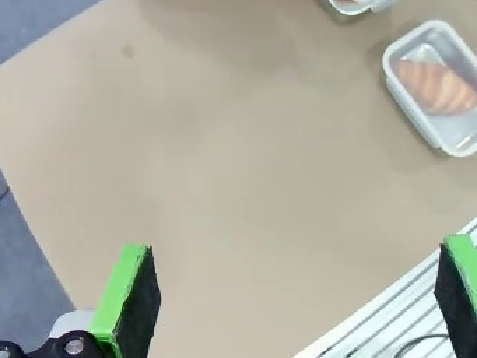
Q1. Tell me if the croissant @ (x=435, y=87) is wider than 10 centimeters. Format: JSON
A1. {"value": false}

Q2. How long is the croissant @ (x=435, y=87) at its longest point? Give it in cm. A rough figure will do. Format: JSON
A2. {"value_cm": 11}

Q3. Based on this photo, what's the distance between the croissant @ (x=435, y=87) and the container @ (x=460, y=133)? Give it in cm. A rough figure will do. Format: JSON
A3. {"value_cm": 9}

